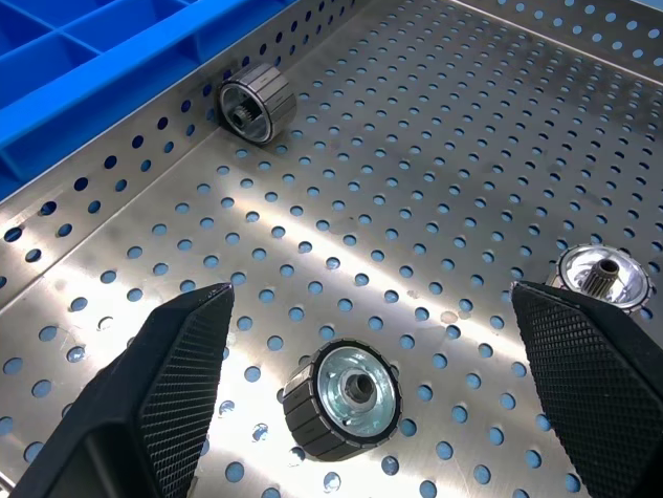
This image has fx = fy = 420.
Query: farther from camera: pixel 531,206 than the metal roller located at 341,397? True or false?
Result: true
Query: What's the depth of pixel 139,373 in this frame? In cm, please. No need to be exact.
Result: The camera is 6 cm from pixel 139,373.
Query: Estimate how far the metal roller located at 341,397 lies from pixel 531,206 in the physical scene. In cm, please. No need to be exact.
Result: Close to 17 cm.
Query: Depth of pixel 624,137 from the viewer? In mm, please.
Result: About 295 mm.
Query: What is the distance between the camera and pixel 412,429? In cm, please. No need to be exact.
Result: I'd estimate 17 cm.
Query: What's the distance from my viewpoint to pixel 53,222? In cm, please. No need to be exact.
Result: Approximately 17 cm.
